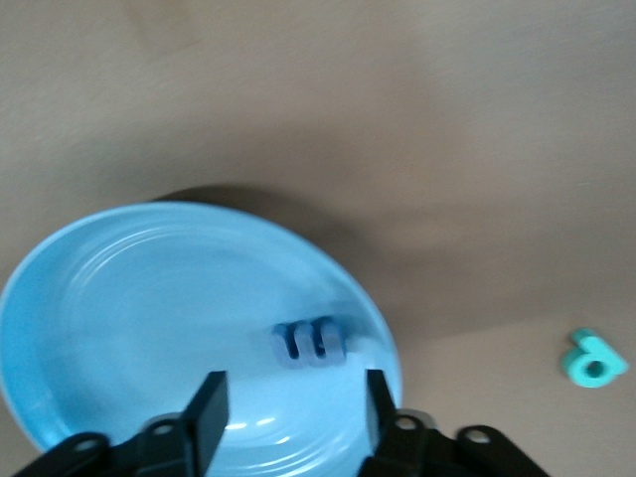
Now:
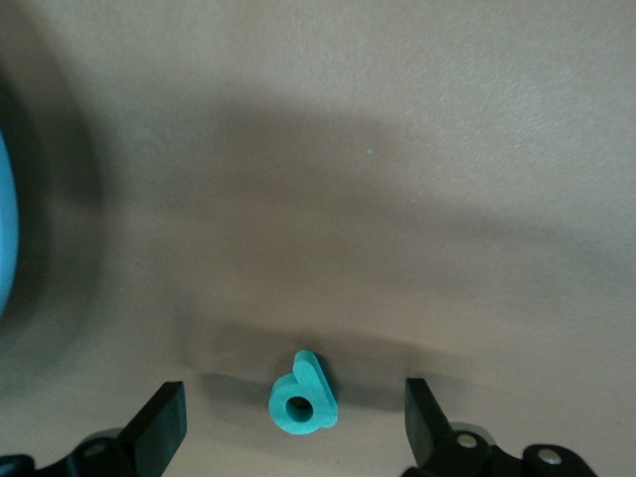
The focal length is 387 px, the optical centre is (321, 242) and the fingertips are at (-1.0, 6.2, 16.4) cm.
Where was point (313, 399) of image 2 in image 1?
[606, 361]
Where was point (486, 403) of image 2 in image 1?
out of view
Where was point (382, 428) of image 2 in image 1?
out of view
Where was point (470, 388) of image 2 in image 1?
out of view
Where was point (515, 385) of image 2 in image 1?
out of view
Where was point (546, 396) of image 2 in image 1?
out of view
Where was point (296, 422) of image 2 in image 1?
[591, 378]
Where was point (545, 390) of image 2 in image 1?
out of view
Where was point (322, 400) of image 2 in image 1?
[614, 361]
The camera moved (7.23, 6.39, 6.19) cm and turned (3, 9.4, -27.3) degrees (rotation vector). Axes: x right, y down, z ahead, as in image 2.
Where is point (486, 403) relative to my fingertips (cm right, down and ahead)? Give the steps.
In image 1: out of view, so can't triangulate
Depth ≈ 14.9 cm
Right of the camera = (x - centre x) × depth / focal length = (486 - 321) × 14.9 / 387 = 6.4 cm
Down from the camera = (y - centre y) × depth / focal length = (403 - 242) × 14.9 / 387 = 6.2 cm
Offset = (right, down, depth) - fingertips = (6.4, 6.2, 14.9) - (-1.0, 6.2, 16.4) = (7.4, 0.0, -1.5) cm
Is that point where the fingertips would close? no
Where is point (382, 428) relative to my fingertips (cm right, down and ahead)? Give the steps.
In image 1: out of view, so can't triangulate
Depth ≈ 15.5 cm
Right of the camera = (x - centre x) × depth / focal length = (382 - 321) × 15.5 / 387 = 2.4 cm
Down from the camera = (y - centre y) × depth / focal length = (428 - 242) × 15.5 / 387 = 7.4 cm
Offset = (right, down, depth) - fingertips = (2.4, 7.4, 15.5) - (-1.0, 6.2, 16.4) = (3.4, 1.2, -0.9) cm
Is that point where the fingertips would close? maybe
